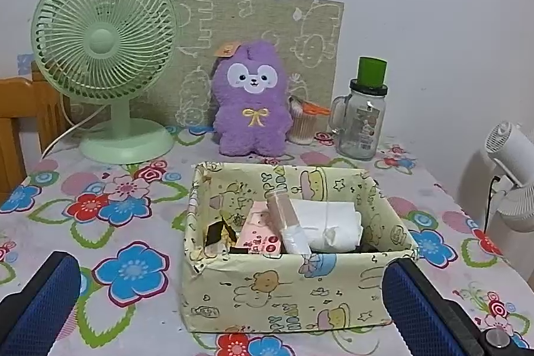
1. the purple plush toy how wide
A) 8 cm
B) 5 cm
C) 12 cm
C
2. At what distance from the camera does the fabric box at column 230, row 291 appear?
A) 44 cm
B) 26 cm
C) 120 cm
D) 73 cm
B
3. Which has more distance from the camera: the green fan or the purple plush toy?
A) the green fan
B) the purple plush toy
B
